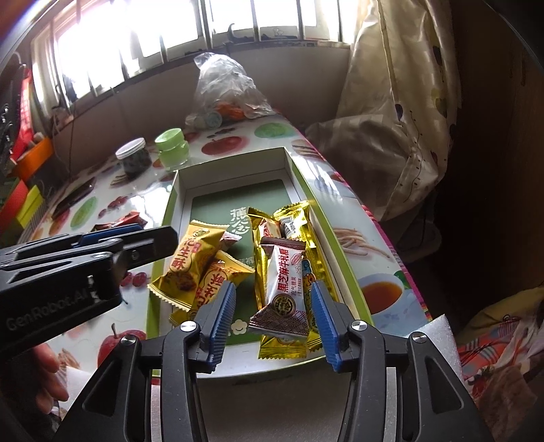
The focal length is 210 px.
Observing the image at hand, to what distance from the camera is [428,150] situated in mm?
383

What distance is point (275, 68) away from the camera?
488 millimetres

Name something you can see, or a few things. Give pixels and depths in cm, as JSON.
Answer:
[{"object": "white sesame candy", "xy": [286, 292], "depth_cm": 11.8}]

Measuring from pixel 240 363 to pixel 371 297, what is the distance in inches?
4.46

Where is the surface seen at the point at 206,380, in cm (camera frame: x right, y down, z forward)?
(-4.5, 10.6, 11.5)

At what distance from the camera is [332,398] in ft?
0.328

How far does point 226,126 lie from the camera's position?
1.511 feet

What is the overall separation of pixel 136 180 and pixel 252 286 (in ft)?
1.090

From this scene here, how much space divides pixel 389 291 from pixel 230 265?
135 millimetres

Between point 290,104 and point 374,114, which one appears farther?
point 290,104

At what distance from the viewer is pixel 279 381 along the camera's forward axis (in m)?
0.114

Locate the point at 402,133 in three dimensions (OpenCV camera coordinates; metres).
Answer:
(0.347, -0.260, 0.428)

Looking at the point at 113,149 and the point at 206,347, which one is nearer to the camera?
the point at 206,347

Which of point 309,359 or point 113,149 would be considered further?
point 113,149

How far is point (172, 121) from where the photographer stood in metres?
0.530

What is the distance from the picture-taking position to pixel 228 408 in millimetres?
101

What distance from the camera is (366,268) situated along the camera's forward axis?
168 mm

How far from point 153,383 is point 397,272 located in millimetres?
230
